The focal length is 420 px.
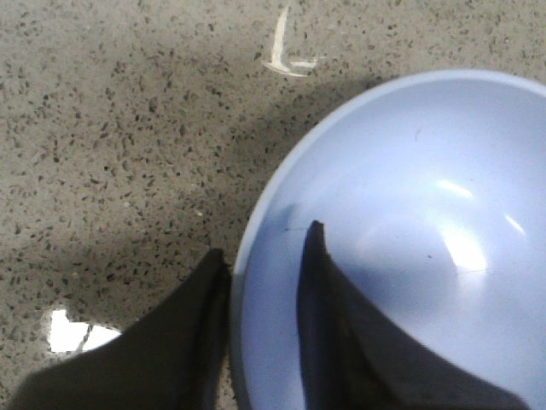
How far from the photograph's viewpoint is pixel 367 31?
175 millimetres

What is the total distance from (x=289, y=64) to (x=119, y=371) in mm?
134

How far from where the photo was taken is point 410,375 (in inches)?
2.58

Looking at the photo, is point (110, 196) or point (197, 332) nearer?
point (197, 332)

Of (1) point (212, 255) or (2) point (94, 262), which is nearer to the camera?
(1) point (212, 255)

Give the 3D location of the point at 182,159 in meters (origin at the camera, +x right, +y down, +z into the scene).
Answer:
(-0.034, -0.010, 0.158)

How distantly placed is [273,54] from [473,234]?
10.4cm

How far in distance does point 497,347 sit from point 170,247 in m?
0.129

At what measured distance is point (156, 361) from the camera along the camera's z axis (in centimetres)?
6.7

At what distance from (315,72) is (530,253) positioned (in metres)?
0.105

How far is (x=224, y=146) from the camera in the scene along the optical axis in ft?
0.529

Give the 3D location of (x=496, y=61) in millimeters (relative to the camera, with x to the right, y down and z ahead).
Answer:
(97, -54, 184)

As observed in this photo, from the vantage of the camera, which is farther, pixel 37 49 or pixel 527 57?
pixel 527 57

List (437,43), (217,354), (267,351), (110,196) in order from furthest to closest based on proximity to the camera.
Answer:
(437,43) > (110,196) > (267,351) > (217,354)

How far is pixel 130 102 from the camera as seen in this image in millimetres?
157

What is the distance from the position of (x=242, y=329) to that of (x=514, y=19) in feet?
0.584

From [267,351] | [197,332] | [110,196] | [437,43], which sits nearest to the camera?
[197,332]

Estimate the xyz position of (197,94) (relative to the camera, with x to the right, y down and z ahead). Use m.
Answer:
(-0.029, -0.035, 0.161)

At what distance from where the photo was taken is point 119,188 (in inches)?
6.05

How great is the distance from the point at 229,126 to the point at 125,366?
110 millimetres

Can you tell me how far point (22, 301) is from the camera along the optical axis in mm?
145

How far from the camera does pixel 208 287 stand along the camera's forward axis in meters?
0.096

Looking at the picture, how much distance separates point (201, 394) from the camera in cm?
8.2
